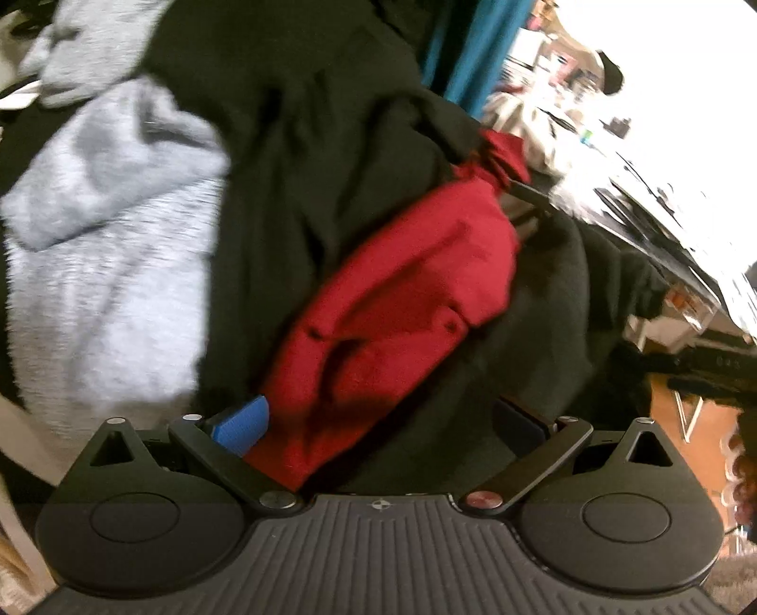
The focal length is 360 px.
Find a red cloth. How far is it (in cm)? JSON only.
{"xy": [432, 276], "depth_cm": 17.2}
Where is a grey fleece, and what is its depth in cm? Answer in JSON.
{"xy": [111, 216], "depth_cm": 12.9}
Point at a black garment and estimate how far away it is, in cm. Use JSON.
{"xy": [321, 109], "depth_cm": 15.8}
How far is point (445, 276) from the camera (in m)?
0.173
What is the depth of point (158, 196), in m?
0.133
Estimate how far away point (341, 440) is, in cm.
16.5
